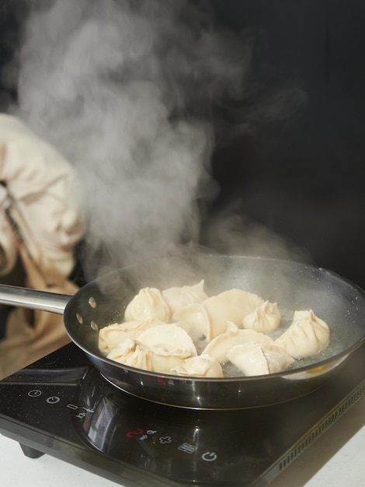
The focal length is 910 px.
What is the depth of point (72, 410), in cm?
82.8
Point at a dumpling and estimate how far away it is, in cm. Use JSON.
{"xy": [233, 341], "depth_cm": 88.3}
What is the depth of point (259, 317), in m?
0.940
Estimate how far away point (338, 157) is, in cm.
113.1
